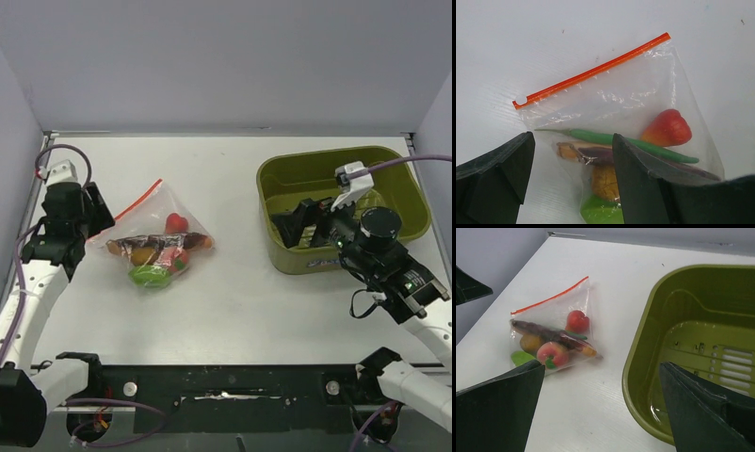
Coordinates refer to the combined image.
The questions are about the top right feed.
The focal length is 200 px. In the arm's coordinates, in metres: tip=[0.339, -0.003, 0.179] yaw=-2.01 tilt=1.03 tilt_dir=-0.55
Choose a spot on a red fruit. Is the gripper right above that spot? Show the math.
Red fruit: pixel (667, 128)
Where the gripper would land: (556, 138)
Offset right in the picture: about 0.163 m
Offset up in the picture: about 0.016 m
Picture right, in the arm's axes = (cos(yaw), sin(yaw)) = (cos(-2.01), sin(-2.01)) = (-0.425, -0.905)
Picture up, in the arm's axes = (-sin(yaw), cos(yaw)) = (0.905, -0.425)
Move = offset right * picture right + offset up * picture up = 0.163 * (-0.425, -0.905) + 0.016 * (0.905, -0.425) = (-0.055, -0.154) m
Goal = tip + move = (0.339, -0.003) + (-0.055, -0.154) = (0.284, -0.157) m
Distance to move = sqrt((-0.055)^2 + (-0.154)^2) = 0.164 m
Lined up (within 0.02 m)? 0.164 >= 0.02, so no
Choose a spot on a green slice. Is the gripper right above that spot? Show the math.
Green slice: pixel (599, 212)
Where the gripper would land: (556, 138)
Offset right in the picture: about 0.056 m
Offset up in the picture: about -0.098 m
Picture right, in the arm's axes = (cos(yaw), sin(yaw)) = (cos(-2.01), sin(-2.01)) = (-0.425, -0.905)
Picture up, in the arm's axes = (-sin(yaw), cos(yaw)) = (0.905, -0.425)
Move = offset right * picture right + offset up * picture up = 0.056 * (-0.425, -0.905) + (-0.098) * (0.905, -0.425) = (-0.112, -0.009) m
Goal = tip + move = (0.339, -0.003) + (-0.112, -0.009) = (0.227, -0.012) m
Distance to move = sqrt((-0.112)^2 + (-0.009)^2) = 0.112 m
Lined up (within 0.02 m)? 0.112 >= 0.02, so no
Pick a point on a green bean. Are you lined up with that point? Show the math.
Green bean: pixel (596, 137)
Where the gripper would land: (556, 138)
Offset right in the picture: about 0.060 m
Offset up in the picture: about 0.002 m
Picture right, in the arm's axes = (cos(yaw), sin(yaw)) = (cos(-2.01), sin(-2.01)) = (-0.425, -0.905)
Picture up, in the arm's axes = (-sin(yaw), cos(yaw)) = (0.905, -0.425)
Move = offset right * picture right + offset up * picture up = 0.060 * (-0.425, -0.905) + 0.002 * (0.905, -0.425) = (-0.024, -0.055) m
Goal = tip + move = (0.339, -0.003) + (-0.024, -0.055) = (0.315, -0.058) m
Distance to move = sqrt((-0.024)^2 + (-0.055)^2) = 0.060 m
Lined up (within 0.02 m)? 0.060 >= 0.02, so no
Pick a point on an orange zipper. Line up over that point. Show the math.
Orange zipper: pixel (591, 72)
Where the gripper would land: (556, 138)
Offset right in the picture: about 0.053 m
Offset up in the picture: about 0.104 m
Picture right, in the arm's axes = (cos(yaw), sin(yaw)) = (cos(-2.01), sin(-2.01)) = (-0.425, -0.905)
Picture up, in the arm's axes = (-sin(yaw), cos(yaw)) = (0.905, -0.425)
Move = offset right * picture right + offset up * picture up = 0.053 * (-0.425, -0.905) + 0.104 * (0.905, -0.425) = (0.072, -0.092) m
Goal = tip + move = (0.339, -0.003) + (0.072, -0.092) = (0.411, -0.095) m
Distance to move = sqrt(0.072^2 + (-0.092)^2) = 0.117 m
Lined up to begin with (within 0.02 m)? 0.117 >= 0.02, so no
